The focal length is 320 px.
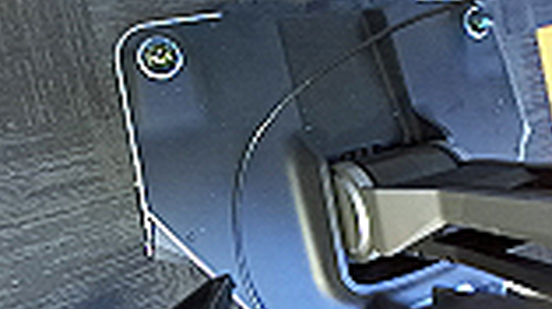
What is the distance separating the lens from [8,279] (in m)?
0.59

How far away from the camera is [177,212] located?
0.40 m

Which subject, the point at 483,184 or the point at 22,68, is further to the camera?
the point at 22,68

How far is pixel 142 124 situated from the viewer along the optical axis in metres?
0.40

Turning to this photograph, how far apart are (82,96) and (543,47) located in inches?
52.06

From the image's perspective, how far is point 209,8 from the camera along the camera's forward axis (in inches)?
27.82

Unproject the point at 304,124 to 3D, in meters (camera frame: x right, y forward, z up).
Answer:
(0.043, 0.485, 0.046)

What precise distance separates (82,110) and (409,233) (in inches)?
24.95

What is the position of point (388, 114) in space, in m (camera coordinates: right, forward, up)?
(0.188, 0.533, 0.068)

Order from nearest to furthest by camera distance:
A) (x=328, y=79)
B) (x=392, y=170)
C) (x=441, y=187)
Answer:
1. (x=441, y=187)
2. (x=392, y=170)
3. (x=328, y=79)

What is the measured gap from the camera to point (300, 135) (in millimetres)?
452

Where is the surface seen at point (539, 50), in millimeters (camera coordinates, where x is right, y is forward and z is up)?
(843, 1023, 332)

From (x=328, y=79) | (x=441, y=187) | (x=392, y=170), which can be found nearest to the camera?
(x=441, y=187)

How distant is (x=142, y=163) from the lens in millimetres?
393

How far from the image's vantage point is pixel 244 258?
0.41 metres

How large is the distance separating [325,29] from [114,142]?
0.47 m

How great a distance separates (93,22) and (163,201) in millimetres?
469

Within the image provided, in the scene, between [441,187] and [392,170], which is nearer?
[441,187]

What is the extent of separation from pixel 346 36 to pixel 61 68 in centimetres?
55.3

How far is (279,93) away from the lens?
456mm

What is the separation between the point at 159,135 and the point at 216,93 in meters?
0.09

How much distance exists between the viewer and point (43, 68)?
60.9cm

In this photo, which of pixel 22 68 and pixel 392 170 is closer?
pixel 392 170
